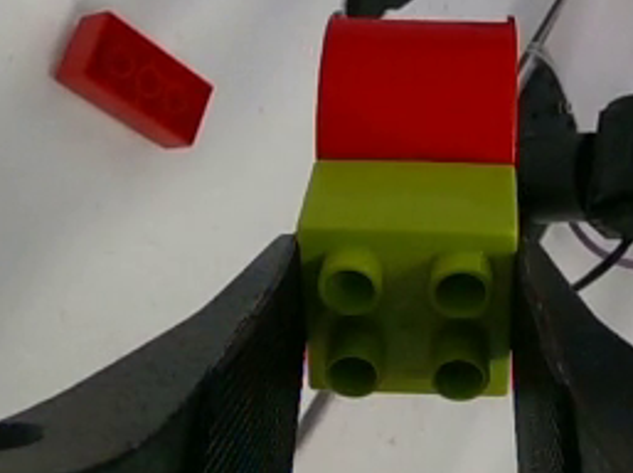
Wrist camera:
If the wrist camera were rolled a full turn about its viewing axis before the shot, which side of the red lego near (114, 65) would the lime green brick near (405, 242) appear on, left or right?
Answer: right
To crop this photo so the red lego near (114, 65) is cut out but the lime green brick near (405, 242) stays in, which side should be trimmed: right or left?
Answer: left
